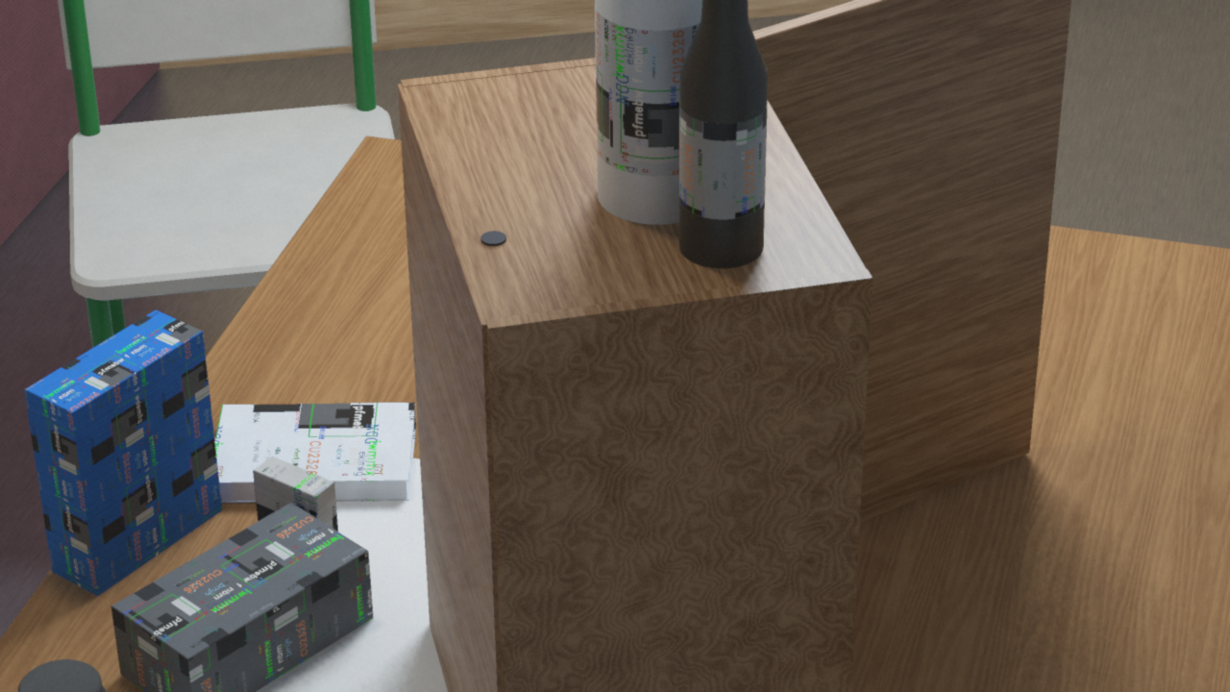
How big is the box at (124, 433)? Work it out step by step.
Actual size ≈ 21.6 cm
Edge pixels: (110, 338), (144, 563)
Size in pixels = sqrt((144 - 110)^2 + (563 - 338)^2) = 228 px
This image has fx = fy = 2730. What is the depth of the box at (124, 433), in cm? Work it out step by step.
Depth = focal length * actual size / size in pixels = 2730 * 21.6 / 228 = 258.6 cm
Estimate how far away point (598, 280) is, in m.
1.900
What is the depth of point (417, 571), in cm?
250.9
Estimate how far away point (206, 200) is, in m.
3.593
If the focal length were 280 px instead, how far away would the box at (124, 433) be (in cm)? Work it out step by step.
Depth = focal length * actual size / size in pixels = 280 * 21.6 / 228 = 26.5 cm
